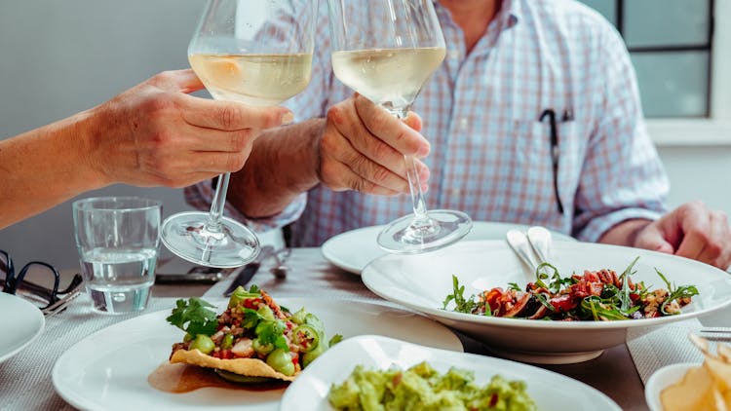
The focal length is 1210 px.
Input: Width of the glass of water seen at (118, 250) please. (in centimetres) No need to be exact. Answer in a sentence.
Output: The estimated width of the glass of water seen at (118, 250) is 7 cm.
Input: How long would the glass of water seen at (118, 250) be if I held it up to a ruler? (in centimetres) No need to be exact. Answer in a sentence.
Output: End to end, the glass of water seen at (118, 250) spans about 10 cm.
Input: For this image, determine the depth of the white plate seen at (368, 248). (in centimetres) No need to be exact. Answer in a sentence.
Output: The range from the camera to the white plate seen at (368, 248) is 125 cm.
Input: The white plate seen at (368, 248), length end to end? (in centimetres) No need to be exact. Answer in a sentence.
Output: The overall length of the white plate seen at (368, 248) works out to 26 cm.
